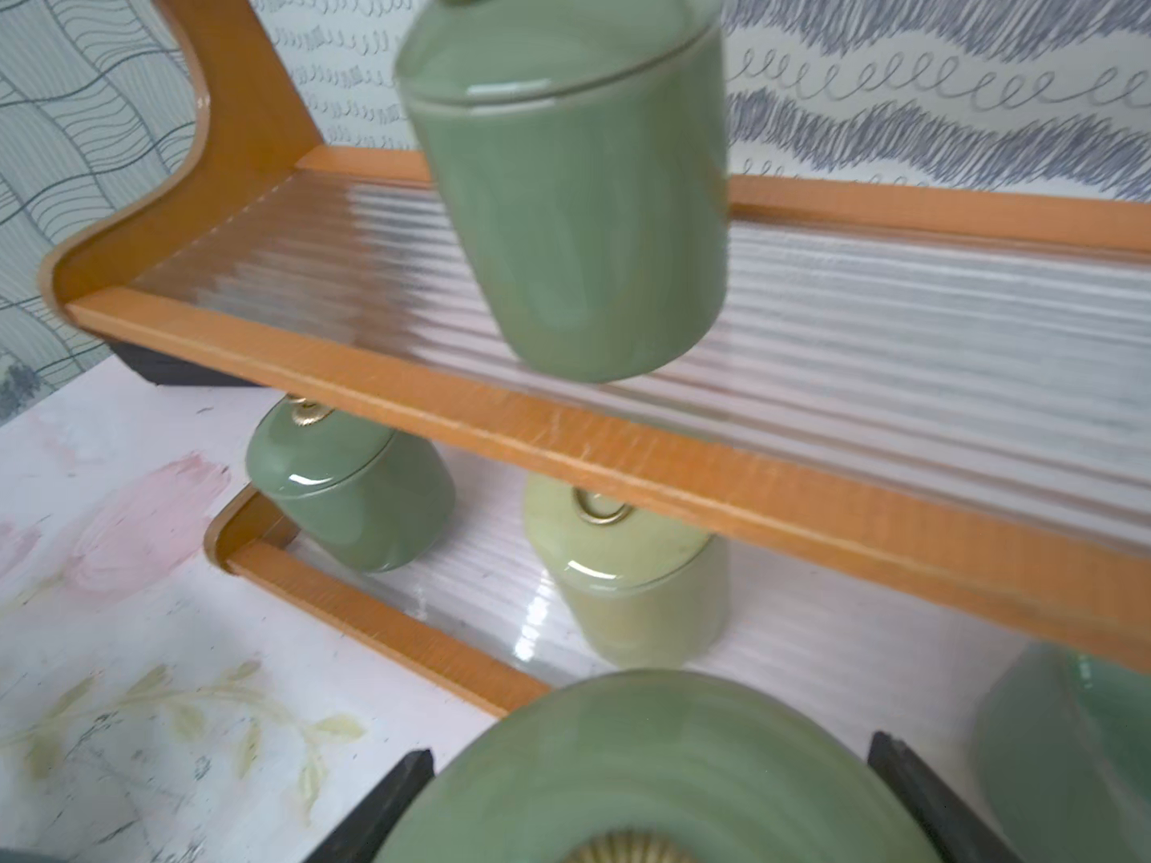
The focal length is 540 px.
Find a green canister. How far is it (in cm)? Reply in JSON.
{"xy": [637, 569], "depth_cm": 18.1}
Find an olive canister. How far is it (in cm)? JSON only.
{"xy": [563, 98], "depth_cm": 10.2}
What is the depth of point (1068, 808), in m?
0.158
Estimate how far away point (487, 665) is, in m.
0.254
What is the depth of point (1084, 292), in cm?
15.6
